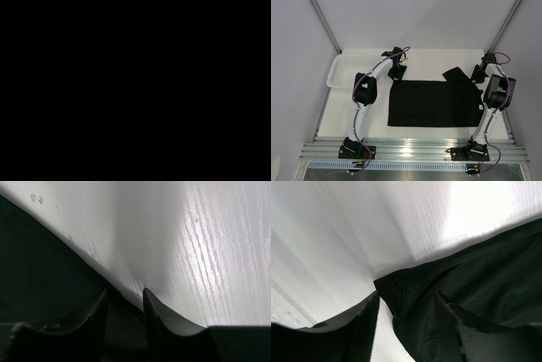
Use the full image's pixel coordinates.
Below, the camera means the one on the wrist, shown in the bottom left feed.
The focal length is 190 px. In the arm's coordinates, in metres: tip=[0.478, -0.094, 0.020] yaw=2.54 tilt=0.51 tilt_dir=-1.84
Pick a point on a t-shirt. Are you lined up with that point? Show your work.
T-shirt: pixel (22, 263)
Spot straight below the gripper: (126, 289)
Gap right in the picture: about -0.089 m
Gap up in the picture: about 0.018 m
Picture right, in the arm's axes = (cos(yaw), sin(yaw)) = (cos(2.54), sin(2.54)) = (-0.824, 0.566)
Picture up, in the arm's axes = (-sin(yaw), cos(yaw)) = (-0.566, -0.824)
Move = gap right * picture right + gap up * picture up = -0.089 * (-0.824, 0.566) + 0.018 * (-0.566, -0.824) = (0.063, -0.065) m
Goal = tip + move = (0.478, -0.094) + (0.063, -0.065) = (0.541, -0.159) m
Distance to move = sqrt(0.063^2 + (-0.065)^2) = 0.091 m
Lined up (within 0.02 m)? 0.091 >= 0.02, so no
